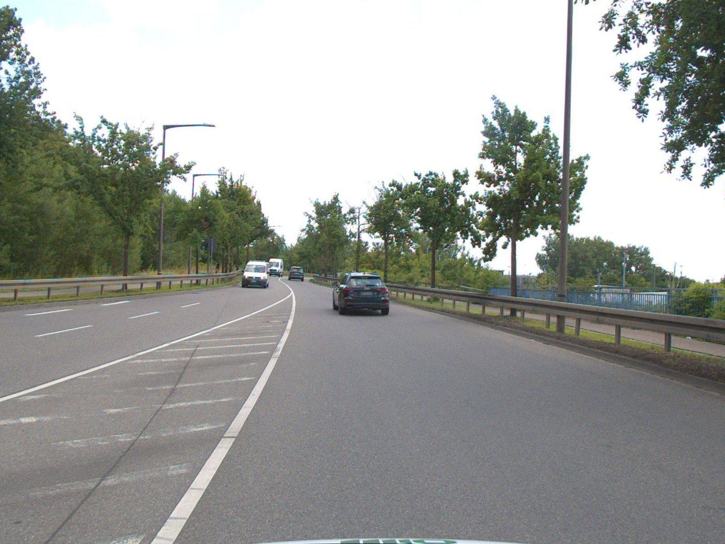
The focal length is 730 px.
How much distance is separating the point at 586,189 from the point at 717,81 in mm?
9256

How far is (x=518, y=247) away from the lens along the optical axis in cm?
2312

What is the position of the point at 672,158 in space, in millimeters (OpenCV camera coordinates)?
(5360, -1867, 12660)

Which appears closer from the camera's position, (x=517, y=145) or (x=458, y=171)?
(x=517, y=145)

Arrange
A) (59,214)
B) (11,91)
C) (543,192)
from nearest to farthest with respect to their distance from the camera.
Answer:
1. (543,192)
2. (11,91)
3. (59,214)

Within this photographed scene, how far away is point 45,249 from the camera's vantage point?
3844cm

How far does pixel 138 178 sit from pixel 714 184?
86.8 ft

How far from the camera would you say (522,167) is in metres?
22.9

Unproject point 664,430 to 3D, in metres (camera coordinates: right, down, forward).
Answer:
(3.01, 1.51, 7.33)

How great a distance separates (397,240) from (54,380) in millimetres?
38977

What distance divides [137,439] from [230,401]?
210cm

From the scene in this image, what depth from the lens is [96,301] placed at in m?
29.4

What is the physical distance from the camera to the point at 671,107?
1122cm

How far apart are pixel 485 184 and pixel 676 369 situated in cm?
1363

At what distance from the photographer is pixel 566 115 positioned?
18.0 m

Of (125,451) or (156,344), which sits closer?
(125,451)

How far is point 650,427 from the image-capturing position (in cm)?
751

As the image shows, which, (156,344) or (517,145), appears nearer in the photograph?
(156,344)

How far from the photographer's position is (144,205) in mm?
34335

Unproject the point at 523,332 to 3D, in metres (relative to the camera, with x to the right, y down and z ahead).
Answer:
(4.04, 1.43, 18.35)

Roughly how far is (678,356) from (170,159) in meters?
25.7

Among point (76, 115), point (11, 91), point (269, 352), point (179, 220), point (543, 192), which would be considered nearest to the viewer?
point (269, 352)

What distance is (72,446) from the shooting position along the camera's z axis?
6.47 meters
